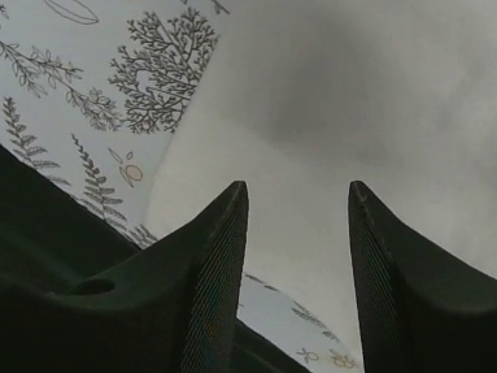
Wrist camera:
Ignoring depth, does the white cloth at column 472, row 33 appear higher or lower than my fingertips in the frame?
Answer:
In the frame, the white cloth at column 472, row 33 appears higher than the fingertips.
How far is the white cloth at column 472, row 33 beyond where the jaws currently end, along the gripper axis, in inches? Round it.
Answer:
1 in along the approach axis.
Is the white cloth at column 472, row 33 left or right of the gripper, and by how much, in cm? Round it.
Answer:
Something like 5 cm to the right.
